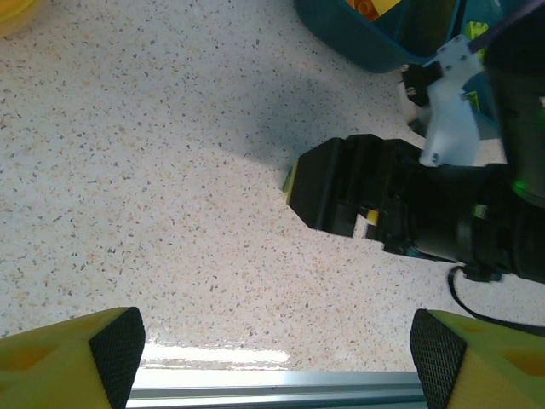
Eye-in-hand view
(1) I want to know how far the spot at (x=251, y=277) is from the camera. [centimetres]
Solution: about 30.1 cm
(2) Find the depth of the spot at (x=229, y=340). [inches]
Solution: about 11.5 in
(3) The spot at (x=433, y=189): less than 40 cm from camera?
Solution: yes
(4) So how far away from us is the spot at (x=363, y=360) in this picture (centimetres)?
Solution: about 35.9 cm
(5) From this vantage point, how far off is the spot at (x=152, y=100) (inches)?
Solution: about 10.4 in
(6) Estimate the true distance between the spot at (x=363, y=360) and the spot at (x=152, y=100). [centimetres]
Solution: about 33.3 cm
